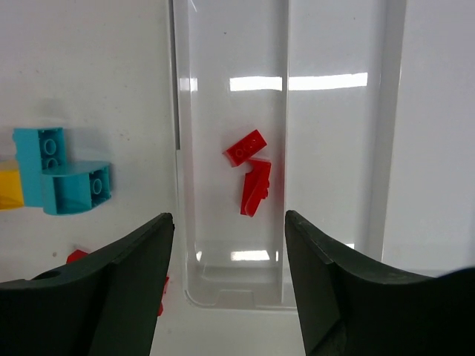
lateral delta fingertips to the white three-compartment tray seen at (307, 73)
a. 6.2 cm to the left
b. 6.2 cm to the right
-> b. 6.2 cm to the right
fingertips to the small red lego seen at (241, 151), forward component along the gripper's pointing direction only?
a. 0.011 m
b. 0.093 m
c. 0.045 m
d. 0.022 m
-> b. 0.093 m
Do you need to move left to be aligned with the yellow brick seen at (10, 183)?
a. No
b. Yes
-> b. Yes
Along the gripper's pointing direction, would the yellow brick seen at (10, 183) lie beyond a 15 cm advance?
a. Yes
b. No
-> b. No
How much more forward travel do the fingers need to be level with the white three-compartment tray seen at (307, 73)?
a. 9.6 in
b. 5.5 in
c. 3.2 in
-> b. 5.5 in
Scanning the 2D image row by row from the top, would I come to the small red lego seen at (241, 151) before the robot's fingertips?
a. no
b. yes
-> b. yes
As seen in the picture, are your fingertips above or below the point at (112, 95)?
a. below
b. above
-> a. below
